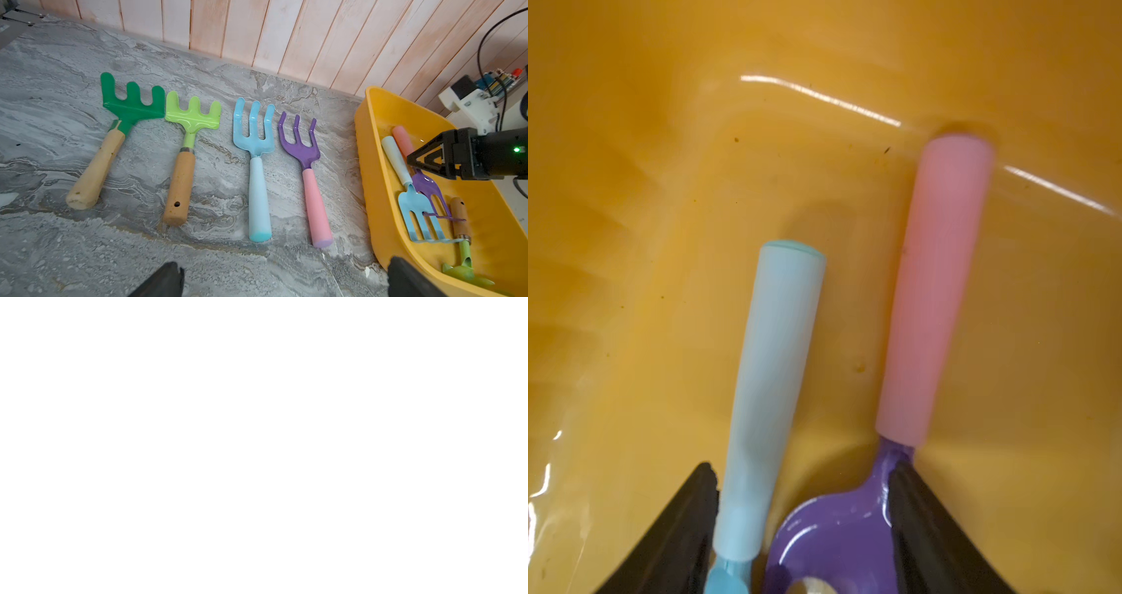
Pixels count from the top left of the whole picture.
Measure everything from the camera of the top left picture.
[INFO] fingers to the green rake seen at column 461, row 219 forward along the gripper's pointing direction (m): 0.202
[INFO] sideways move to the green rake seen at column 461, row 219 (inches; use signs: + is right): 11.5
